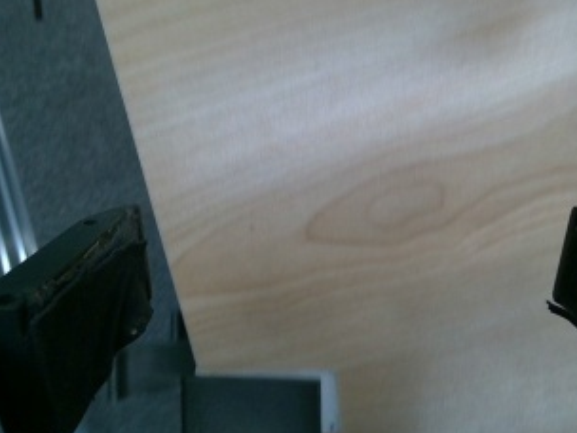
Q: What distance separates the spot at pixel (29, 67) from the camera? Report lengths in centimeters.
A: 89.1
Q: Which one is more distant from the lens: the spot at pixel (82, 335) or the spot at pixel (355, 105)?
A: spot at pixel (355, 105)
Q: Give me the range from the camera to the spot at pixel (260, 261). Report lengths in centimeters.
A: 13.4
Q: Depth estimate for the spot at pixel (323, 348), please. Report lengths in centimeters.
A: 13.1
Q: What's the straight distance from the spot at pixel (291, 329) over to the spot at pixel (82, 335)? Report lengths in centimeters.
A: 7.5
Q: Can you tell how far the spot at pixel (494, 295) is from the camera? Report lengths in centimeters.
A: 12.4
